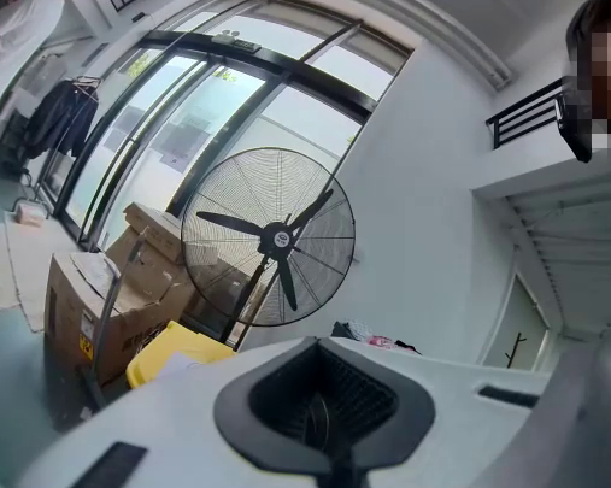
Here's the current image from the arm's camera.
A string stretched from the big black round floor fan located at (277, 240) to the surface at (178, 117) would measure 1.855 m.
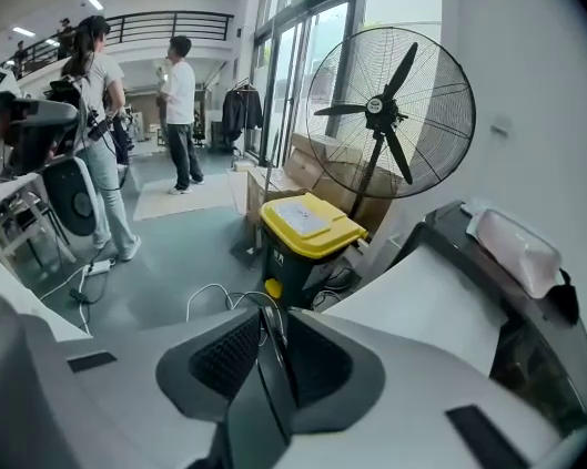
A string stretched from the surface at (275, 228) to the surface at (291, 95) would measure 2.286 m.
